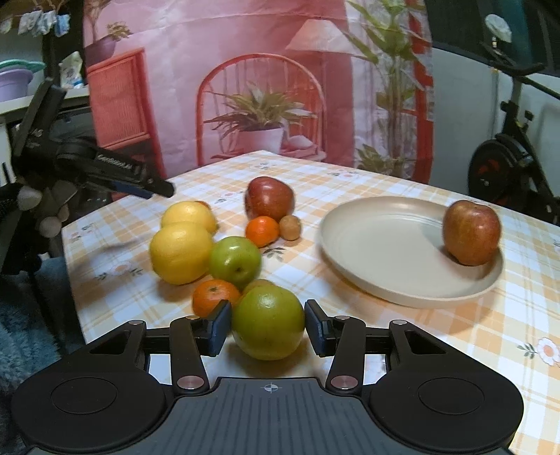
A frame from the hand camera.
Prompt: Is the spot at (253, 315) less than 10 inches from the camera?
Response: yes

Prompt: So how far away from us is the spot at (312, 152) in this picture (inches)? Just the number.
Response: 32.4

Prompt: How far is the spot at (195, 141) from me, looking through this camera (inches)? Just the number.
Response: 29.0

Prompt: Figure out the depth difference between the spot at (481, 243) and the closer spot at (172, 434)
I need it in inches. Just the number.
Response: 5.3

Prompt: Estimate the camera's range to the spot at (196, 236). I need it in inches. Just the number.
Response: 8.6

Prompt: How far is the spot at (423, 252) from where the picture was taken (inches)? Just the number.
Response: 9.2

